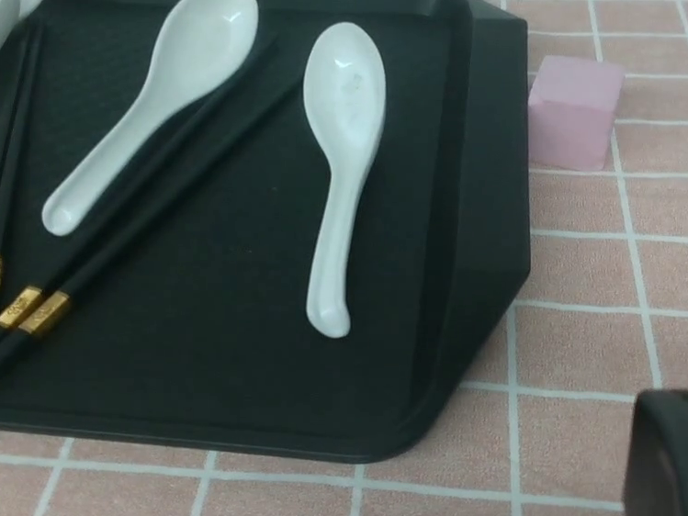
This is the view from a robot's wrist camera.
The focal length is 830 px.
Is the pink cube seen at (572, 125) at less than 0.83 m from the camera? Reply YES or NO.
YES
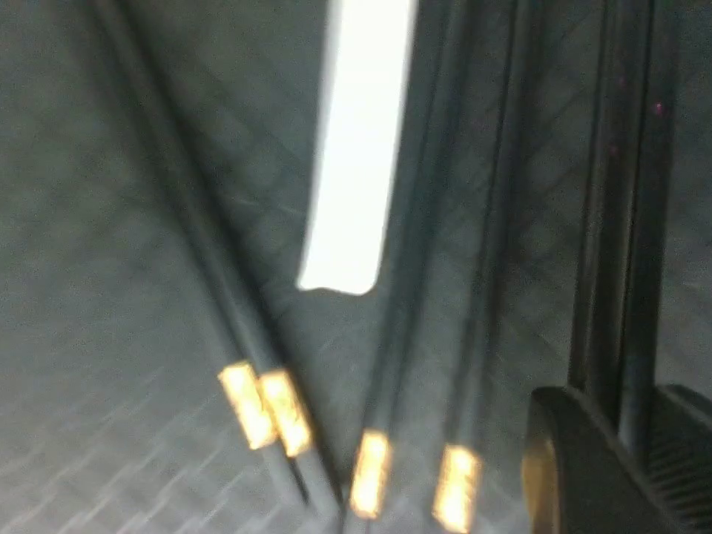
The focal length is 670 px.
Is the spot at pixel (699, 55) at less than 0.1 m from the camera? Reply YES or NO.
NO
